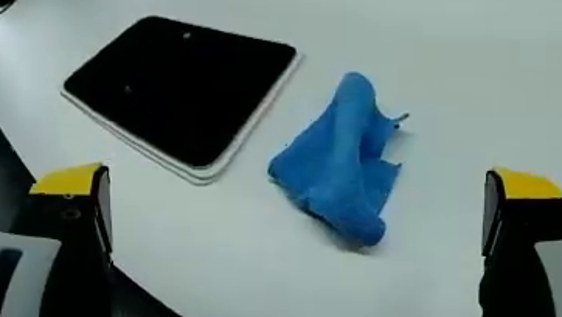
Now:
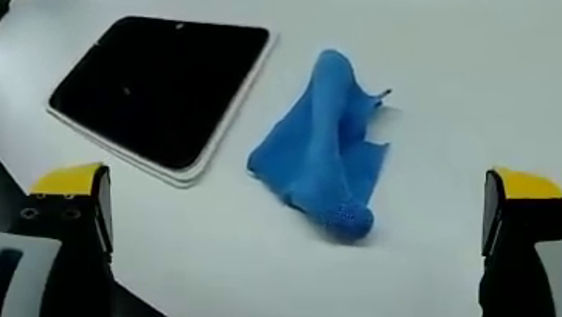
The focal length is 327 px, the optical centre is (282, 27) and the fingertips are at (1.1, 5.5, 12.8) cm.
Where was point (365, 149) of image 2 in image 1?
[380, 167]
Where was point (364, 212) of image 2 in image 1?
[377, 220]
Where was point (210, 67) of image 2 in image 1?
[234, 75]
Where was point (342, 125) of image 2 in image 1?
[363, 141]
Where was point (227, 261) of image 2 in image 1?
[239, 259]
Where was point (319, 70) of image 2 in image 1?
[342, 90]
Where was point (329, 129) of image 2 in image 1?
[350, 144]
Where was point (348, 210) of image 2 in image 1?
[363, 218]
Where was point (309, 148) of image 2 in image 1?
[330, 159]
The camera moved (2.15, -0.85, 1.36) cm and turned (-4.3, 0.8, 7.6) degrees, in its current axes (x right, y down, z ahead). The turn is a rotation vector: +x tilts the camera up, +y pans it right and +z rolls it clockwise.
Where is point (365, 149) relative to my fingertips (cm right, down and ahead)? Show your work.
Same point in image 1: (380, 167)
Lens distortion: too large to triangulate
Depth by eye: about 19.0 cm
Right of the camera: about 5.2 cm
Down from the camera: about 7.7 cm
Offset = (right, down, depth) - fingertips = (5.2, 7.7, 19.0) - (1.1, 5.5, 12.8) = (4.1, 2.2, 6.2) cm
Would closing now pinch that exact spot? no
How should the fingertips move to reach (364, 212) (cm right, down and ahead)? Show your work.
Same point in image 1: (377, 220)
Lens distortion: too large to triangulate
Depth by eye: about 14.3 cm
Right of the camera: about 4.1 cm
Down from the camera: about 9.4 cm
Offset = (right, down, depth) - fingertips = (4.1, 9.4, 14.3) - (1.1, 5.5, 12.8) = (3.0, 3.9, 1.5) cm
Would closing now pinch that exact spot? no
